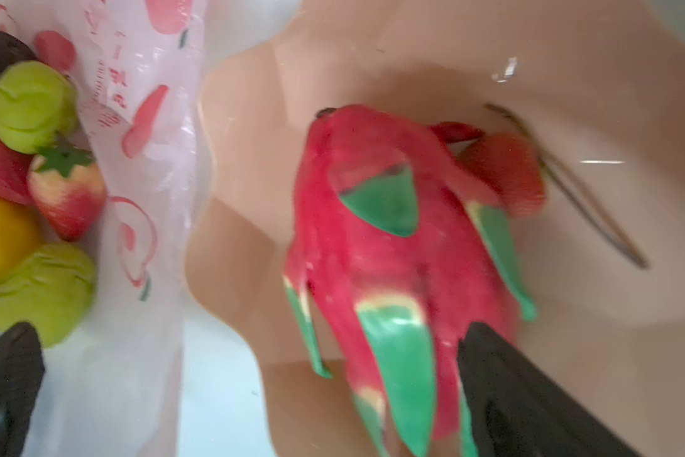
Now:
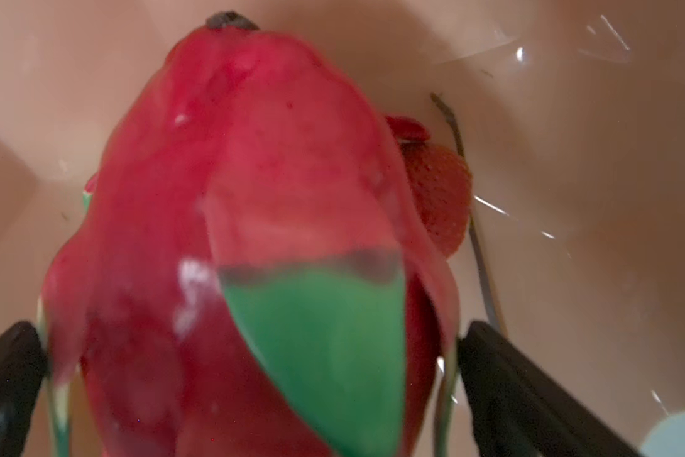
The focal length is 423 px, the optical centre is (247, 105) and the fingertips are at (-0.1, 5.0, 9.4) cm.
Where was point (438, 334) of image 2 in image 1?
[462, 206]
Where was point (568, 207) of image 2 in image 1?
[616, 134]
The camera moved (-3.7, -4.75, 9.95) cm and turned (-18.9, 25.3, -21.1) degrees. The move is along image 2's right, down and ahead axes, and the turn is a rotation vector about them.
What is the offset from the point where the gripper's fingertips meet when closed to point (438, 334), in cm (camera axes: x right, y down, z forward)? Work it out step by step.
Match in image 1: (462, 206)
Lens distortion: small
With the camera's turn undone = (462, 206) rotated by (18.9, -25.3, 21.1) degrees = (239, 92)
Disparity in y = 92 - 334 = -242 px
Pixels from centre = 92 - 105 = -13 px
Depth = (focal length * move down - pixels from centre * move ahead) / disparity = (423 * (-4.75) - (-13) * 9.95) / (-242) = (-2009.25 - (-129.35)) / (-242) = -1879.9 / (-242) = 7.8 cm
Right of the camera ≈ 3.5 cm
Down from the camera ≈ 3.9 cm
From the fingertips = (right, down, depth) - fingertips = (3.5, 3.9, 7.8) - (-0.1, 5.0, 9.4) = (3.6, -1.1, -1.6) cm
Between the fingers? maybe
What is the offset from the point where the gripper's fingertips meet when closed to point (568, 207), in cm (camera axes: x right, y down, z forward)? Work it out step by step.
Match in image 1: (616, 134)
Lens distortion: small
With the camera's turn undone = (616, 134) rotated by (18.9, -25.3, 21.1) degrees = (364, 76)
Disparity in x = 364 - 568 = -204 px
Pixels from centre = 364 - 247 = 117 px
Depth = (focal length * move right - pixels from centre * move ahead) / disparity = (423 * (-3.7) - 117 * 9.95) / (-204) = (-1565.1 - 1164.15) / (-204) = -2729.25 / (-204) = 13.4 cm
Right of the camera ≈ 10.1 cm
Down from the camera ≈ 3.0 cm
From the fingertips = (right, down, depth) - fingertips = (10.1, 3.0, 13.4) - (-0.1, 5.0, 9.4) = (10.2, -2.0, 4.0) cm
Between the fingers? no
